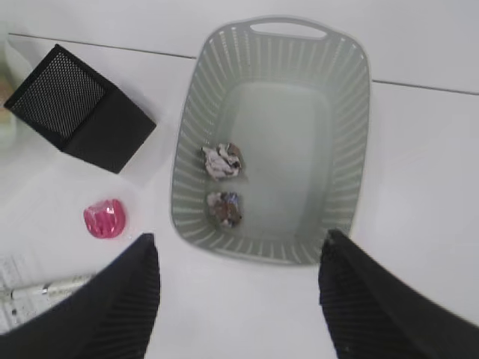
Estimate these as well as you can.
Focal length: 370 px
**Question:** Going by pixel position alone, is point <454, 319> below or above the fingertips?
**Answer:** Below

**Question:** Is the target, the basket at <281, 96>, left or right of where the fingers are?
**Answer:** Right

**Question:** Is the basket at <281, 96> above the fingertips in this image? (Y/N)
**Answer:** Y

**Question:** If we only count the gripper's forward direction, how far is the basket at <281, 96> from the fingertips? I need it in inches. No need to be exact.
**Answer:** 12 in

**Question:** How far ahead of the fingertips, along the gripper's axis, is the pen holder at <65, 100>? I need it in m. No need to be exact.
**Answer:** 0.23 m

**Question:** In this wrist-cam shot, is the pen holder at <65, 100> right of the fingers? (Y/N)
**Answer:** N

